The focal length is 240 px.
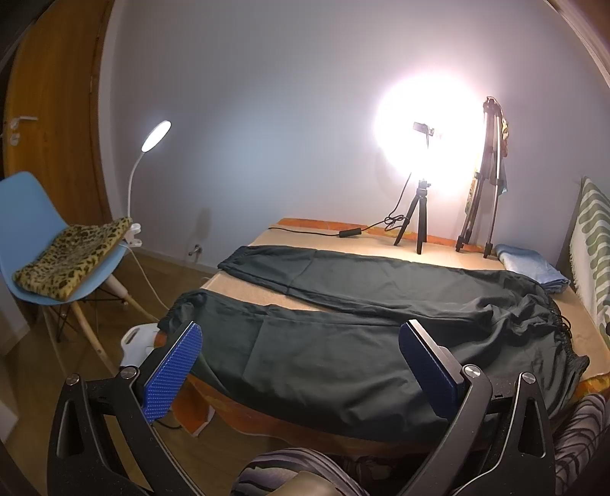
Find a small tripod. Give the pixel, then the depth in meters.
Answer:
[422, 220], 0.578 meters

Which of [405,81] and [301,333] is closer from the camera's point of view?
[301,333]

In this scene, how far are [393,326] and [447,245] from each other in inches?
17.08

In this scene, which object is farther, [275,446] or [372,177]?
[372,177]

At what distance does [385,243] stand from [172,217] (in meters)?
1.01

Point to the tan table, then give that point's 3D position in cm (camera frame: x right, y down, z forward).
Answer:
(266, 238), at (-10.2, -4.3, 68.4)

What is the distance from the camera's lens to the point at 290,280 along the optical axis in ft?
1.57

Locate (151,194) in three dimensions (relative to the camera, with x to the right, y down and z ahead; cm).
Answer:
(-79.9, -31.2, 103.8)

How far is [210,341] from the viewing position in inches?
13.37

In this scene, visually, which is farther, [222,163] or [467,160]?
[222,163]

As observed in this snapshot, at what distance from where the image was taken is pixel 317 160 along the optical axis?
723 millimetres

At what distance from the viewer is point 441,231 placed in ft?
2.25

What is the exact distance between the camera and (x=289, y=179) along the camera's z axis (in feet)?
2.59

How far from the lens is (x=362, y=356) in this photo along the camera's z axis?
1.019 feet

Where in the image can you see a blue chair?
(34, 228)

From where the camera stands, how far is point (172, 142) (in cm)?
84.4

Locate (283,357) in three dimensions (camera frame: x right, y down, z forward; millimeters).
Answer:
(-26, 150, 315)

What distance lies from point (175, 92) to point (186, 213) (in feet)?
1.91

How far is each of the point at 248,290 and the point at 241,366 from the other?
0.19m

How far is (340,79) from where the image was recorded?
554 mm

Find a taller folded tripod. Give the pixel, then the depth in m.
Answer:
(480, 182), 0.514 m
